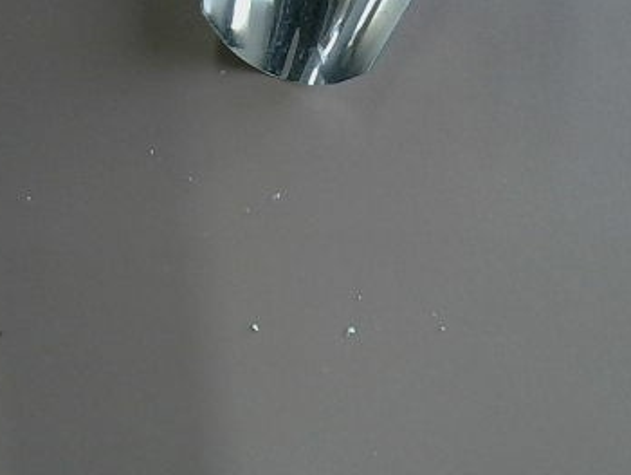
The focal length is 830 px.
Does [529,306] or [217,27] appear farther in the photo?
[529,306]

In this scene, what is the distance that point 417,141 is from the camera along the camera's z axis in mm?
337

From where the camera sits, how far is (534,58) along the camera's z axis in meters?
0.332

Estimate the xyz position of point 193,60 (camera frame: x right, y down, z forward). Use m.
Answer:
(-0.049, -0.071, 0.336)

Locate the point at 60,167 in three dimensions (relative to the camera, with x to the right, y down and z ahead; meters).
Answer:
(-0.104, -0.029, 0.342)

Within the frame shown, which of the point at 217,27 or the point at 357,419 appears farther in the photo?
the point at 357,419

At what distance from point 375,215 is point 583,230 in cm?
8.4

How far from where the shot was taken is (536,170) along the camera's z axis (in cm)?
33.7

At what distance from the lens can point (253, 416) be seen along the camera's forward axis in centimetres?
35.1

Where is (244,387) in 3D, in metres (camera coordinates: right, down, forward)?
(-0.030, 0.063, 0.349)

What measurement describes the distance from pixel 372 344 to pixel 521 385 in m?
0.064

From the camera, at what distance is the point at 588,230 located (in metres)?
0.339

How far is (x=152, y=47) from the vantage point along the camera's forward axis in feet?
1.101

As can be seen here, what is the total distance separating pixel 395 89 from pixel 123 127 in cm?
11.1

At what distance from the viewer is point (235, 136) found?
0.338 metres

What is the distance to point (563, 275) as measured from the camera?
34.1 cm

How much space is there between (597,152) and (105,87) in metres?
0.201

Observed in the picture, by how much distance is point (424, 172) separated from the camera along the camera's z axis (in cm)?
33.8

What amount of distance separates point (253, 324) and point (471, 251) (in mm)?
95

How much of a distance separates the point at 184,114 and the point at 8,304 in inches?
4.26

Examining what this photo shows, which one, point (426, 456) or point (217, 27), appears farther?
point (426, 456)
